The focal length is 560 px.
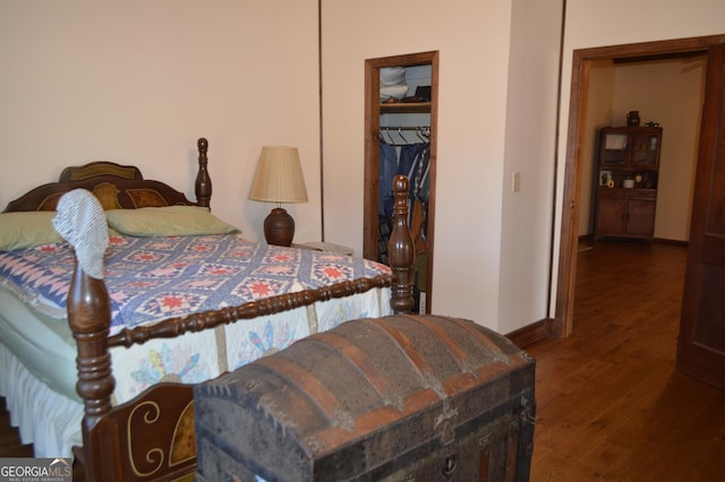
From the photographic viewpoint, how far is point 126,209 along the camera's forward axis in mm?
3322

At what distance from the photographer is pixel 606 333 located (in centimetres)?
413

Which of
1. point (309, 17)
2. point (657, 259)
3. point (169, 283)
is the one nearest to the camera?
point (169, 283)

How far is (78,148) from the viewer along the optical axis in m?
3.30

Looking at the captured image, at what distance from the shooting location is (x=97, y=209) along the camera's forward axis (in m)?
1.52

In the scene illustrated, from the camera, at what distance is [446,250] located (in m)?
3.78

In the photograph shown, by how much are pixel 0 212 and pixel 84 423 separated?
2007 mm

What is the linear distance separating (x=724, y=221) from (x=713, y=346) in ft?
2.40

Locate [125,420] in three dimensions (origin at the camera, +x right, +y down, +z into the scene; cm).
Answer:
(-69, 52, 162)

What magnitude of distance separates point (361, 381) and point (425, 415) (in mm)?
181

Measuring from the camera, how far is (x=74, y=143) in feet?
10.8

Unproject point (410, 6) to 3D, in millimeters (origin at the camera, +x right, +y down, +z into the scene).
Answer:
(328, -1600, 3809)

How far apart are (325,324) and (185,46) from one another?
2455 millimetres

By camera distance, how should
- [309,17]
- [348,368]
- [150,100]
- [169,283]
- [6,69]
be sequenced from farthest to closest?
[309,17], [150,100], [6,69], [169,283], [348,368]

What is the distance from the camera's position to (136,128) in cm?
352

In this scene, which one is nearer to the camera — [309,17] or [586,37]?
[586,37]

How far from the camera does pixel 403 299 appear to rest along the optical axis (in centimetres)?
240

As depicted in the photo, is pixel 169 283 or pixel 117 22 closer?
pixel 169 283

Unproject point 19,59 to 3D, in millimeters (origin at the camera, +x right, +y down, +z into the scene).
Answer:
(-1859, -987, 3035)

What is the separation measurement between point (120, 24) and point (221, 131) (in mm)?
906

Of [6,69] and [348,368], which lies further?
[6,69]

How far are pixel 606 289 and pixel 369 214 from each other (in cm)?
268

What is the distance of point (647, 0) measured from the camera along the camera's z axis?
131 inches
